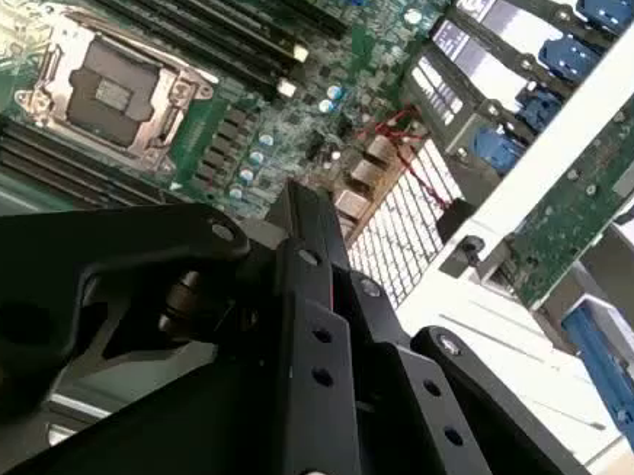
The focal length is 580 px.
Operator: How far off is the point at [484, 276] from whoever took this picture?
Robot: 38.5 centimetres
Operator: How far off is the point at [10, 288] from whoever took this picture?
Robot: 7.1 centimetres
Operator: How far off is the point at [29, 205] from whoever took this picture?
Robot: 35.6 centimetres
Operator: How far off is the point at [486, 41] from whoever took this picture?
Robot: 25.6 centimetres
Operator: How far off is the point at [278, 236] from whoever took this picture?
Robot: 13.1 centimetres
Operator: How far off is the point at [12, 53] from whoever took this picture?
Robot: 31.3 centimetres
